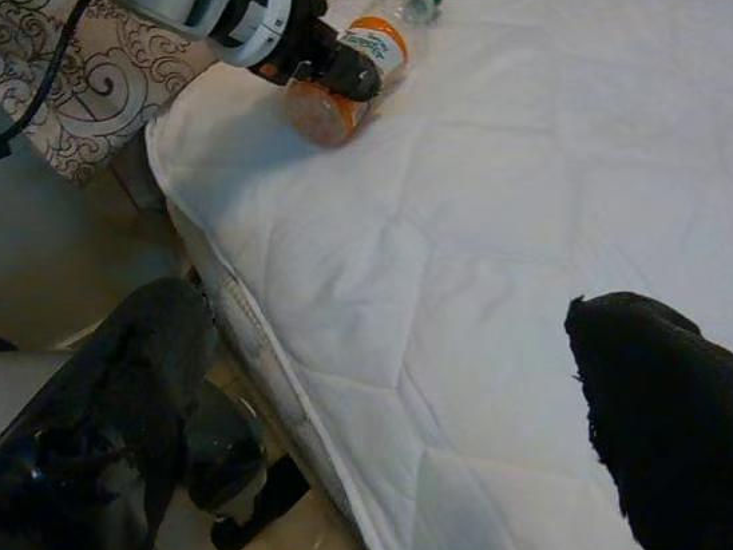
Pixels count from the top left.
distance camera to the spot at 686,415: 72 mm
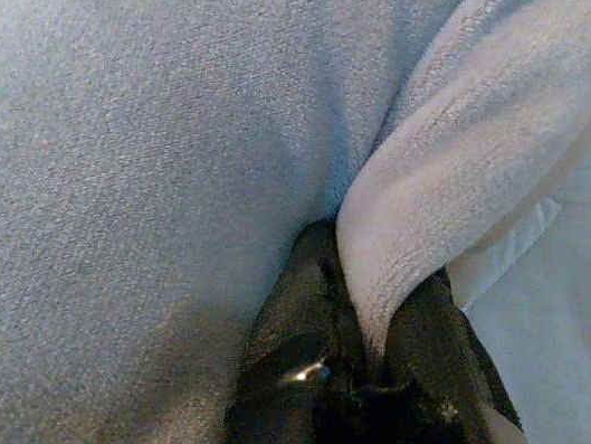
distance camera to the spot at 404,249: 68 mm
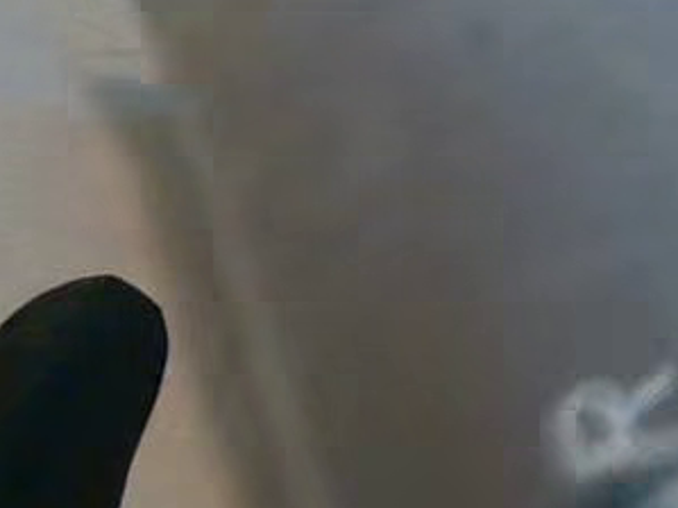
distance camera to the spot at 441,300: 193 mm
